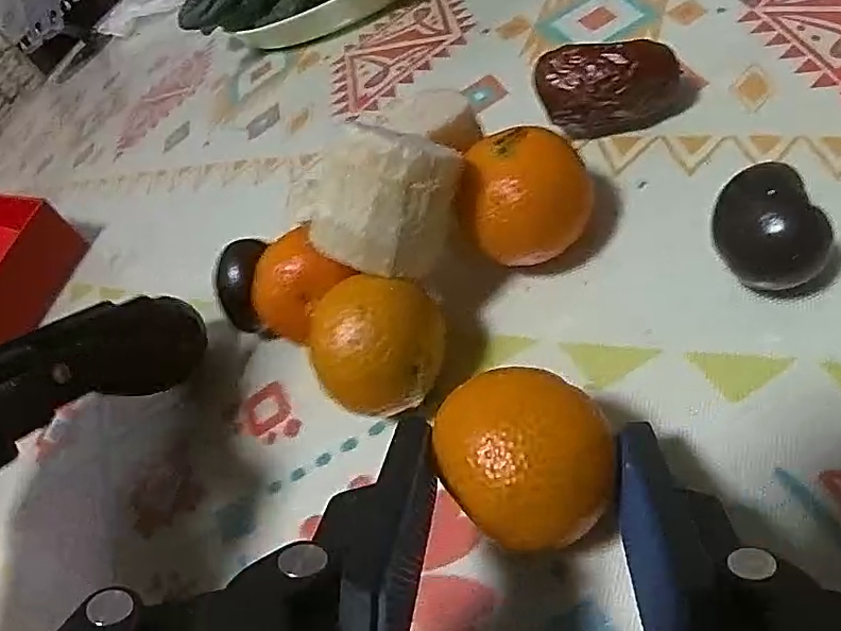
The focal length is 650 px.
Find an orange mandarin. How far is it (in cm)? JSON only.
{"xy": [526, 455], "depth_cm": 10.6}
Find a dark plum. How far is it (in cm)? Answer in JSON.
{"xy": [773, 226], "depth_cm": 13.0}
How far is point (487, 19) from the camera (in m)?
0.264
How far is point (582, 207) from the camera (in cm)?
15.9
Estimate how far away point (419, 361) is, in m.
0.141
